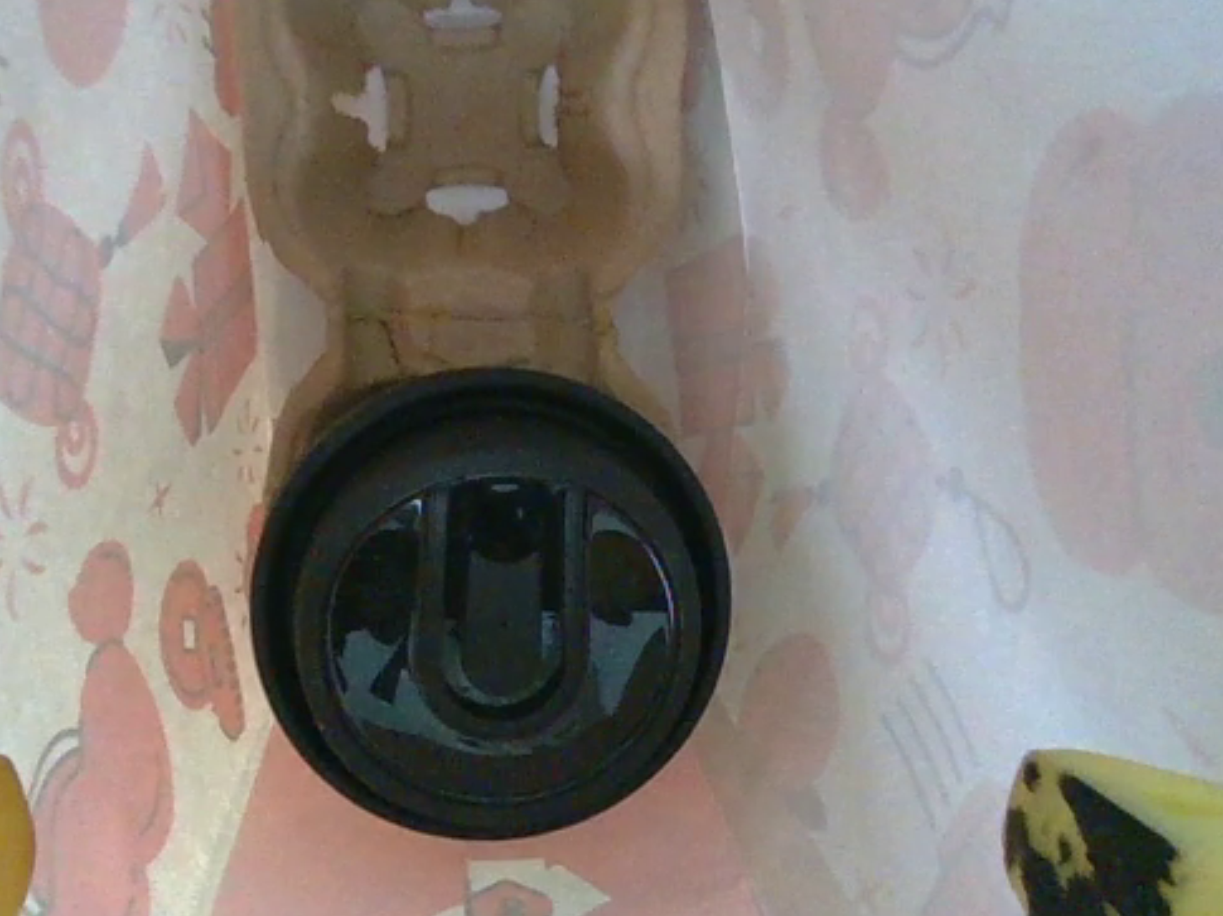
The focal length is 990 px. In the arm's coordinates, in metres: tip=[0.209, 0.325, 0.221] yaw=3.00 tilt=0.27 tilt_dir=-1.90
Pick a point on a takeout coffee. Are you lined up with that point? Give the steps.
Takeout coffee: at (492, 599)
Going straight down, the gripper lands at: (490, 550)
Error right in the image ~ 0.000 m
Error up in the image ~ -0.009 m
Image right, in the arm's axes = (cos(yaw), sin(yaw)) = (cos(3.00), sin(3.00)) = (-0.990, 0.141)
Image up, in the arm's axes = (-sin(yaw), cos(yaw)) = (-0.141, -0.990)
Move = error right * image right + error up * image up = 0.000 * (-0.990, 0.141) + (-0.009) * (-0.141, -0.990) = (0.001, 0.009) m
New position = tip + move = (0.209, 0.325) + (0.001, 0.009) = (0.210, 0.334) m
Distance to move = sqrt(0.001**2 + 0.009**2) = 0.009 m
Lined up (within 0.02 m)? 0.009 < 0.02, so yes
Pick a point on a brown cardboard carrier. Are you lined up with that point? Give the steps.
Brown cardboard carrier: at (462, 99)
Going straight down, the gripper lands at: (490, 550)
Error right in the image ~ -0.003 m
Error up in the image ~ 0.089 m
Image right, in the arm's axes = (cos(yaw), sin(yaw)) = (cos(3.00), sin(3.00)) = (-0.990, 0.141)
Image up, in the arm's axes = (-sin(yaw), cos(yaw)) = (-0.141, -0.990)
Move = error right * image right + error up * image up = -0.003 * (-0.990, 0.141) + 0.089 * (-0.141, -0.990) = (-0.010, -0.089) m
New position = tip + move = (0.209, 0.325) + (-0.010, -0.089) = (0.199, 0.236) m
Distance to move = sqrt((-0.010)**2 + (-0.089)**2) = 0.090 m
Lined up (within 0.02 m)? 0.090 >= 0.02, so no
